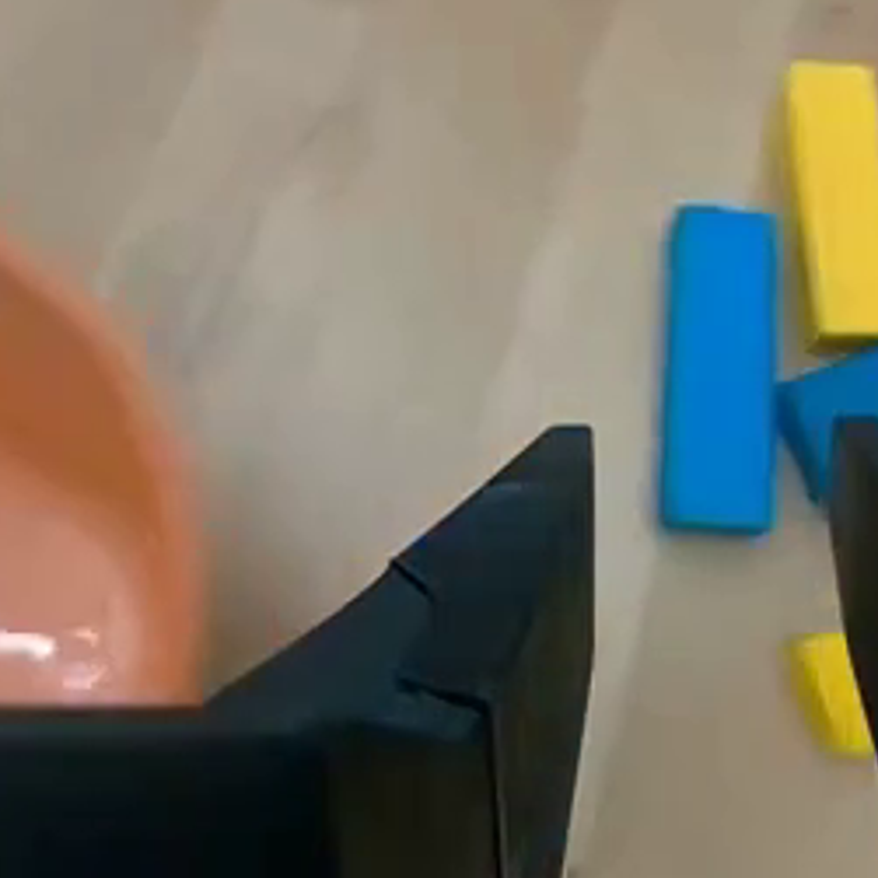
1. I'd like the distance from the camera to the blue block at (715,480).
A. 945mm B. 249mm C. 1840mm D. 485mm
B.
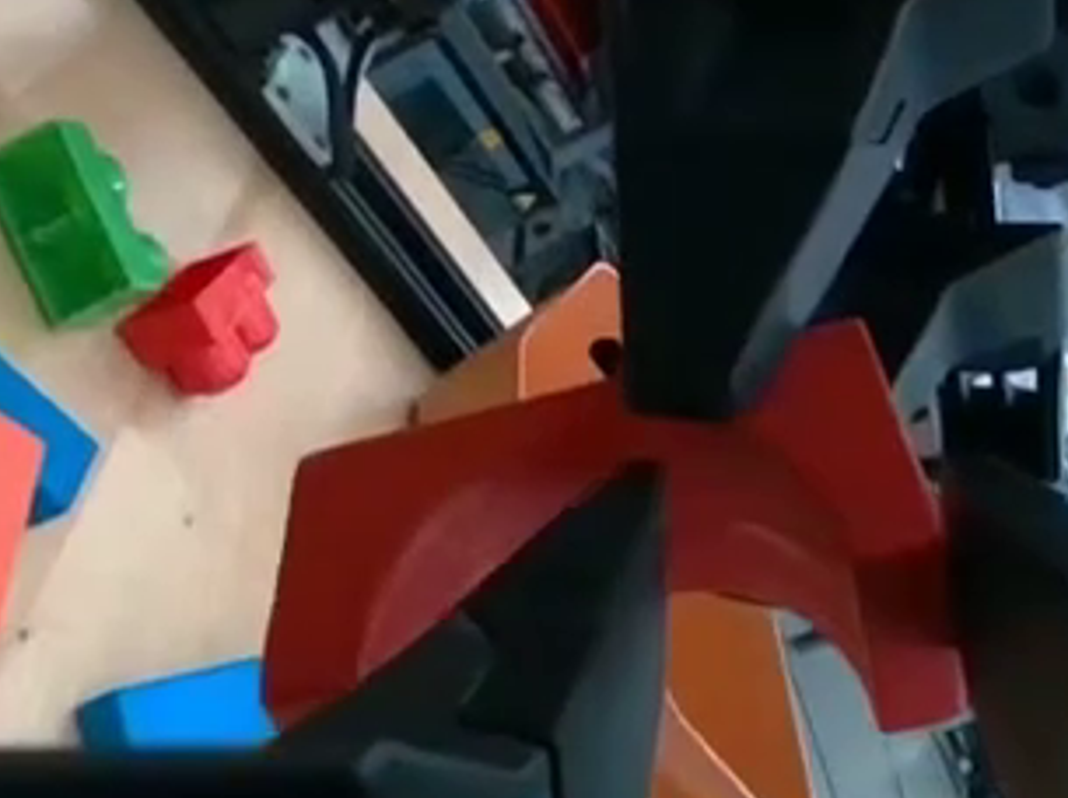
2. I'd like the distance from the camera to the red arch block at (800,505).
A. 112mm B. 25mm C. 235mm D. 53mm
A.
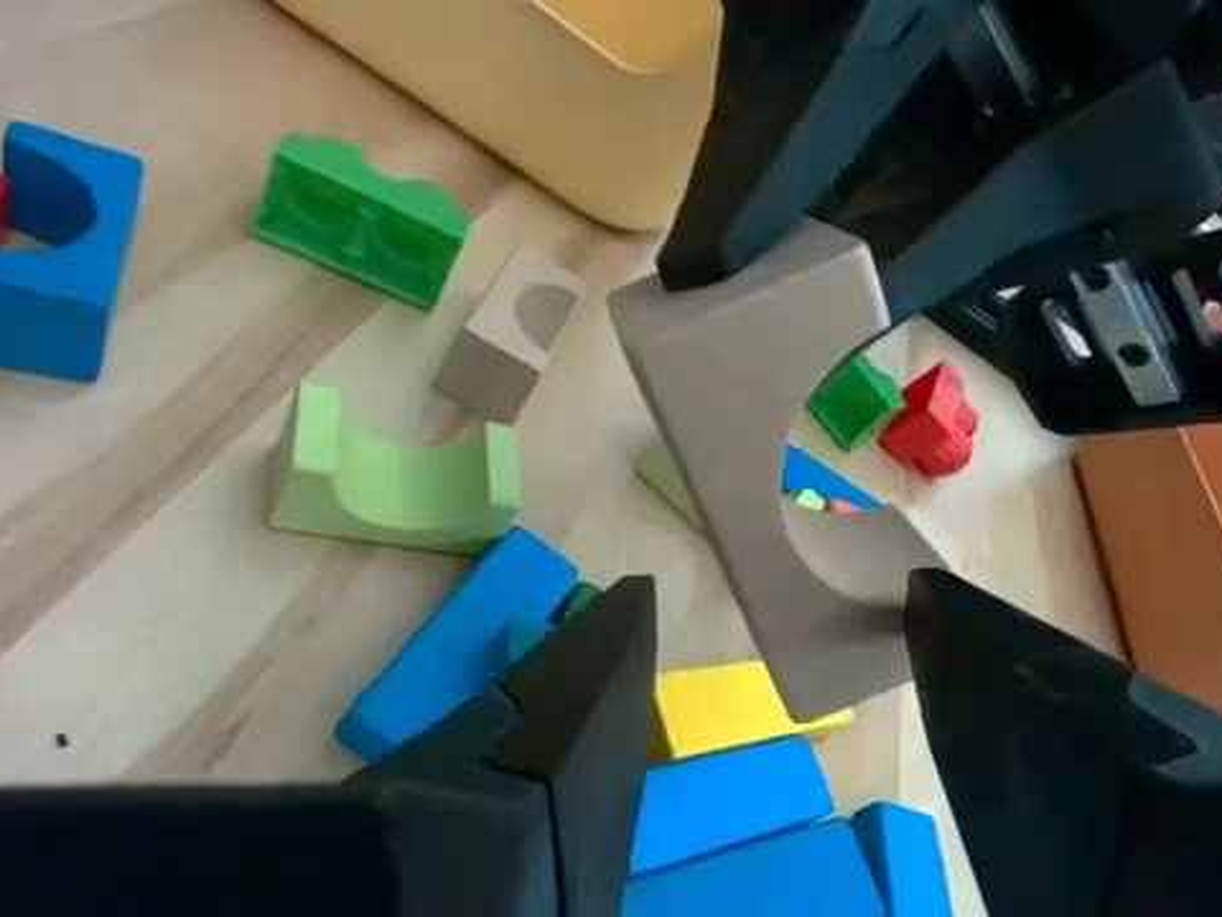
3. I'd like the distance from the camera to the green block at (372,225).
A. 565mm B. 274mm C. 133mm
B.
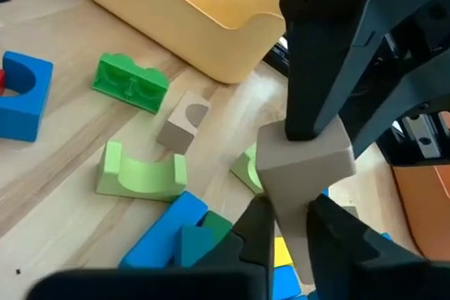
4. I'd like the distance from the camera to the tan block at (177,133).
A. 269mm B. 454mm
A.
